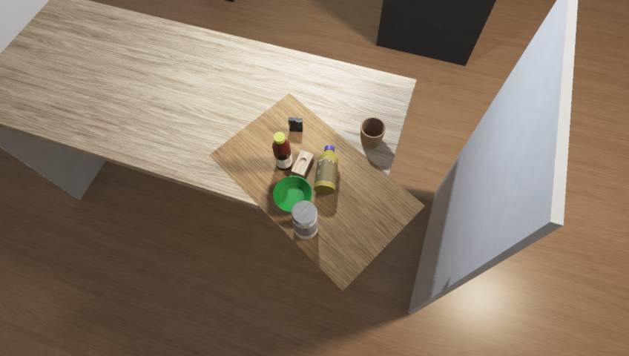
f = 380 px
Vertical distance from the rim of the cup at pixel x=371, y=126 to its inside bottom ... 68 millimetres
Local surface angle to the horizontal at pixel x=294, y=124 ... 89 degrees
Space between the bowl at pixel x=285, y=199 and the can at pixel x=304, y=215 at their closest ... 11 millimetres
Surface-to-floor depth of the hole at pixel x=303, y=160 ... 6 millimetres
